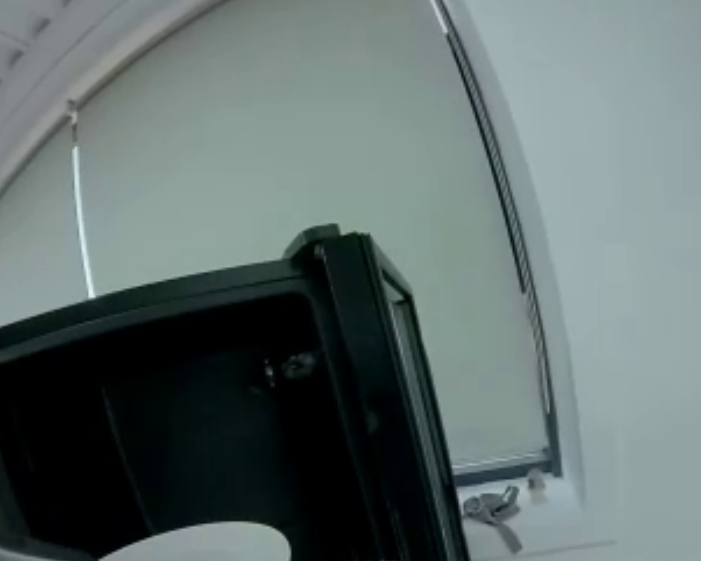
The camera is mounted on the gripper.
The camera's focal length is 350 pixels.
Looking at this photo, what's the depth of the surface at [399, 359]? A rough figure will do.

about 12 in

Give me the range from the camera to the surface at [203, 94]. A rough figure will do.

about 54 in

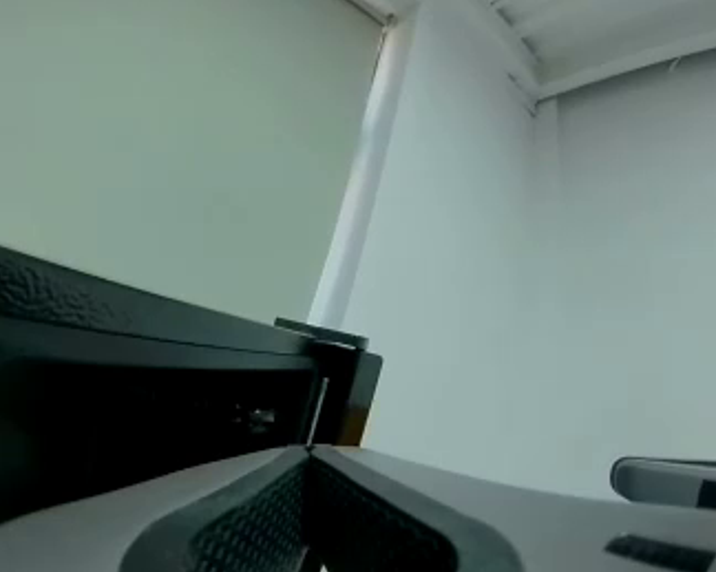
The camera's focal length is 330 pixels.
Looking at this photo, what's the depth of the surface at [438, 407]? A rough figure will do.

about 49 in

Give me the range from the camera to the surface at [297, 270]. A rough figure will do.

about 45 in

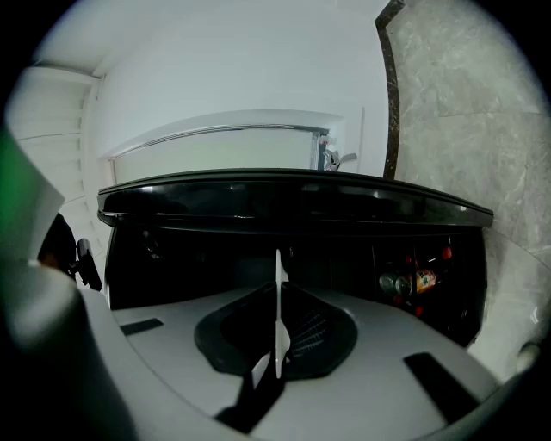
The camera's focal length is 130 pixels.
Looking at this photo, what's the depth of the surface at [189, 144]? A rough figure will do.

about 30 in

Give me the range from the camera to the surface at [210, 133]. A rough figure will do.

about 29 in

